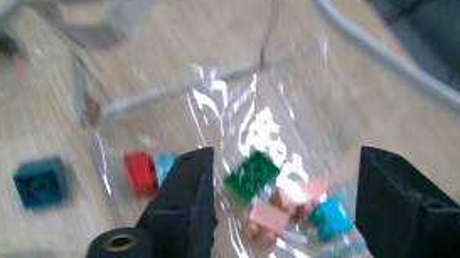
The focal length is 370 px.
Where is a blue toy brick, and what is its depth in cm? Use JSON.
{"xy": [39, 177], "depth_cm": 29.6}
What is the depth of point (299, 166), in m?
0.364
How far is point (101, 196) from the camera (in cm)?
32.1
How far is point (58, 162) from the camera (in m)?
0.306
